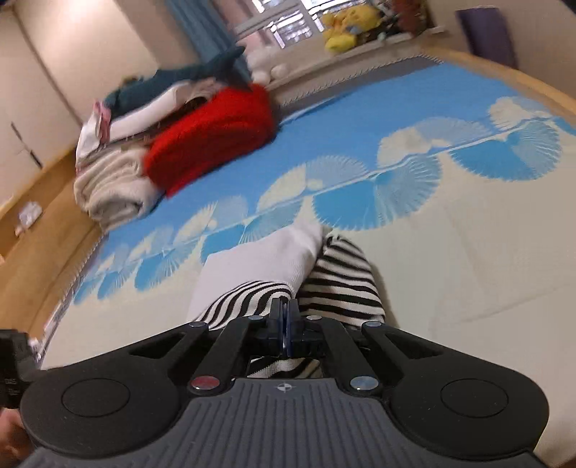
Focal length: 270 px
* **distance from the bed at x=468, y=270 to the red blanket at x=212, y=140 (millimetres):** 939
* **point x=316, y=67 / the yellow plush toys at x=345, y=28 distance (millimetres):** 287
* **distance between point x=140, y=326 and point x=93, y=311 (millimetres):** 402
